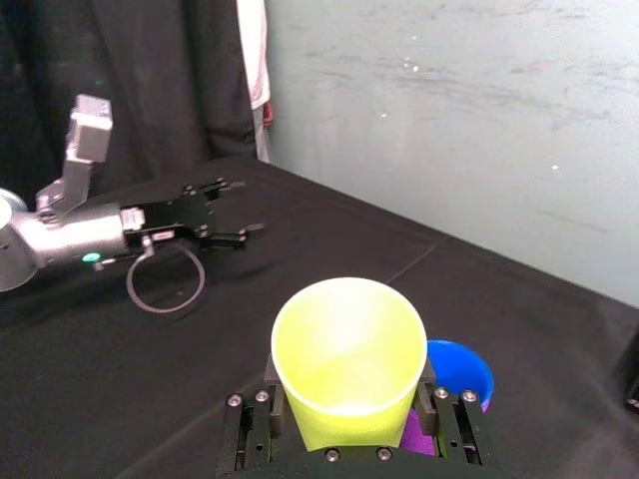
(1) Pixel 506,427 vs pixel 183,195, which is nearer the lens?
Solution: Pixel 506,427.
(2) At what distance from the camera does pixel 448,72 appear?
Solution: About 77 cm.
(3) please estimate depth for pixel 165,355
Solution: About 42 cm.
